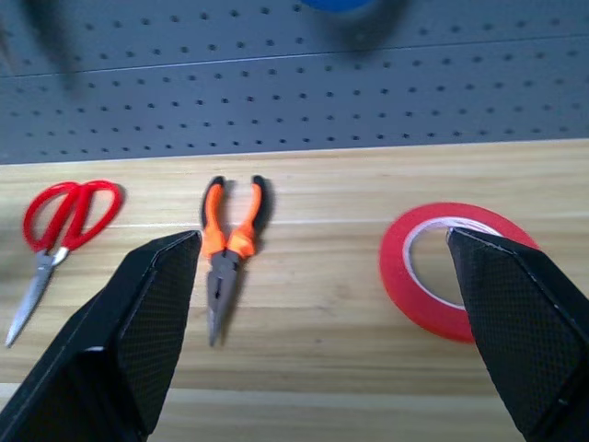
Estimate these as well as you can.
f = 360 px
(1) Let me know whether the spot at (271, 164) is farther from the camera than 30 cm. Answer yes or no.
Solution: yes
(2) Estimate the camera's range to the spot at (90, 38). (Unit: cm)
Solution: 29.7 cm
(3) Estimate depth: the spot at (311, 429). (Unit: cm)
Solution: 20.8 cm
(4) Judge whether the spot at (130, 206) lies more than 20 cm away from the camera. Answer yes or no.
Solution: yes
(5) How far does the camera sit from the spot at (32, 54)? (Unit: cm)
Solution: 30.9 cm
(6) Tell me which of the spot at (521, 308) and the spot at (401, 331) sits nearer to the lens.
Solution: the spot at (521, 308)
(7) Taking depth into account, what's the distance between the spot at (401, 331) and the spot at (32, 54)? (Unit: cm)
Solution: 37.4 cm
